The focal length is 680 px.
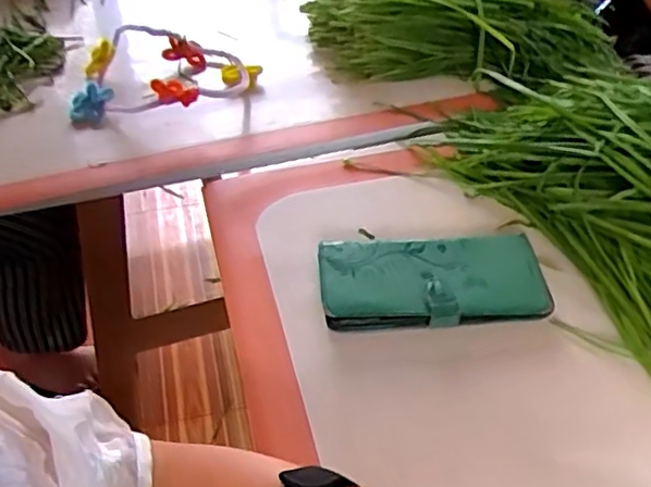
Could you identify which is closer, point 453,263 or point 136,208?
point 453,263

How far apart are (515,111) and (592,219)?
0.14 m

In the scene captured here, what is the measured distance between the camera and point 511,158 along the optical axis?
55.3 centimetres

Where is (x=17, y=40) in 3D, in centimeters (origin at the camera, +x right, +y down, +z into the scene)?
(-32.8, -21.6, 72.1)

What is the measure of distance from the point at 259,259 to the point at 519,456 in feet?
0.76

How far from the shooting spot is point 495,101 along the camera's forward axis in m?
0.67

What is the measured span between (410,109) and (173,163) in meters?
0.24

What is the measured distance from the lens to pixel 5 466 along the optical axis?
0.29 metres

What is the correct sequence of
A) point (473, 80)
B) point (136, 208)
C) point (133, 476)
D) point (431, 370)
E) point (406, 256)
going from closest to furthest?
point (133, 476) < point (431, 370) < point (406, 256) < point (473, 80) < point (136, 208)

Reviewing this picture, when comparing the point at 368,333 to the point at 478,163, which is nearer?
the point at 368,333

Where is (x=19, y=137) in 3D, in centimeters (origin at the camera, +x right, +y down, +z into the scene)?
(-28.3, -9.8, 62.5)

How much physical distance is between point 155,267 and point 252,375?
1119 millimetres

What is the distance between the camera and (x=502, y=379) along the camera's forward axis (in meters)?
0.44

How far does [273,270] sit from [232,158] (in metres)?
0.14

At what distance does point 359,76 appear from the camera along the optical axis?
2.299 ft

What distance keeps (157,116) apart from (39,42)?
0.21 m

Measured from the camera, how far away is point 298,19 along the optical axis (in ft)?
2.69

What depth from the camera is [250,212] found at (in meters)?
0.55

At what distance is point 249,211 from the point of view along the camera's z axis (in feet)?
1.81

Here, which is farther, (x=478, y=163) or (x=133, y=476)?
(x=478, y=163)

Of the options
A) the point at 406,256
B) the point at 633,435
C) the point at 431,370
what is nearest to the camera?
the point at 633,435

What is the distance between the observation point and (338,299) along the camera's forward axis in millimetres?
468

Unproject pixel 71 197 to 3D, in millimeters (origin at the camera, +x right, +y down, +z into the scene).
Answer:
(-214, -39, 569)
